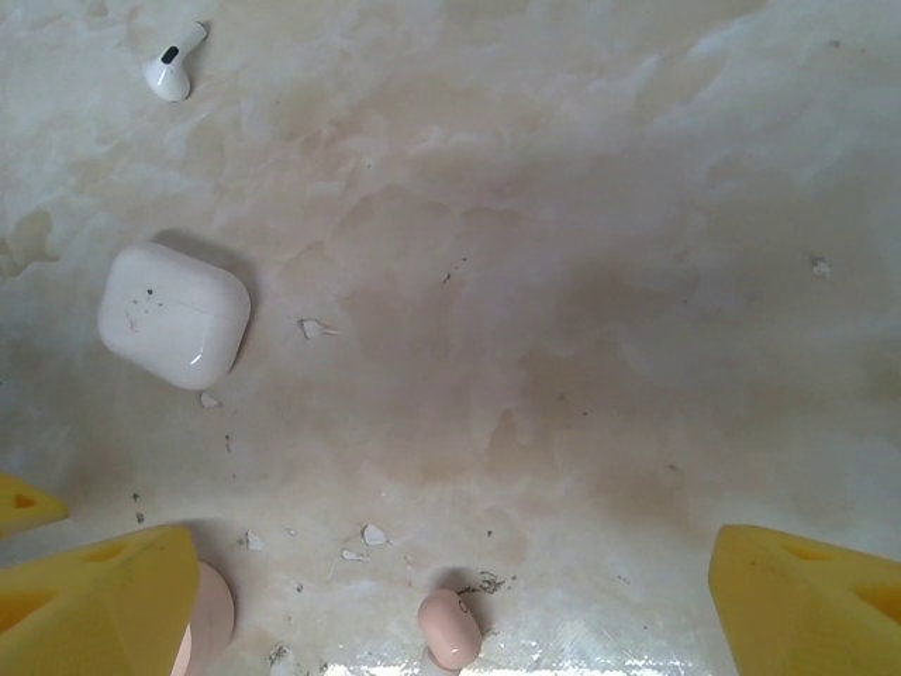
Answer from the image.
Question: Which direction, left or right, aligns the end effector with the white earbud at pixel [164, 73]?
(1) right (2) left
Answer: (2) left

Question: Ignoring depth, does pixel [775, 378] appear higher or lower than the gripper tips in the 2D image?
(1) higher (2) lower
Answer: (1) higher

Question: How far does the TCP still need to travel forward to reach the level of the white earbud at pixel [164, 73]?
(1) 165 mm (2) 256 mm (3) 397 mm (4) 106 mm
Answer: (1) 165 mm

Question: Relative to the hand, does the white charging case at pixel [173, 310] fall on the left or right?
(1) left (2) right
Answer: (1) left

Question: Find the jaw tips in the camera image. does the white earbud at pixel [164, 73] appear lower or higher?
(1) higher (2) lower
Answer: (1) higher

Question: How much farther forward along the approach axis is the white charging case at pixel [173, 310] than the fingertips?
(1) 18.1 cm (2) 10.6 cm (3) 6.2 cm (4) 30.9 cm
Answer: (2) 10.6 cm

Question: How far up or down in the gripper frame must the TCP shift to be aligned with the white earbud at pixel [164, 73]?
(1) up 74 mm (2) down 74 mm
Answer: (1) up 74 mm

